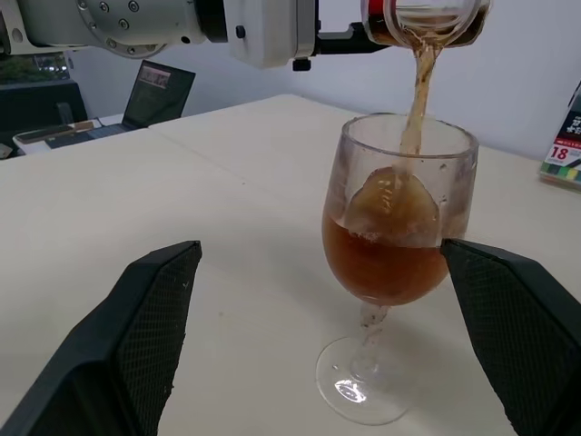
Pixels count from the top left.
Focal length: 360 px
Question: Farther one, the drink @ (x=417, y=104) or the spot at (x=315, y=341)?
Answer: The more distant is the spot at (x=315, y=341).

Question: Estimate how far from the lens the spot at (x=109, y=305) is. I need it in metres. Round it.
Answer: Approximately 0.06 metres.

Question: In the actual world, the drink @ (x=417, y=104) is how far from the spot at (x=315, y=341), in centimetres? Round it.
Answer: About 19 centimetres, straight-line.

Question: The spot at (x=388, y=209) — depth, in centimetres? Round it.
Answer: Looks like 14 centimetres.

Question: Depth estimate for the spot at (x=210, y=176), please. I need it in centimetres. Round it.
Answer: Approximately 53 centimetres.

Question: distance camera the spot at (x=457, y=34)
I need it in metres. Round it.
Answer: About 0.14 metres from the camera.

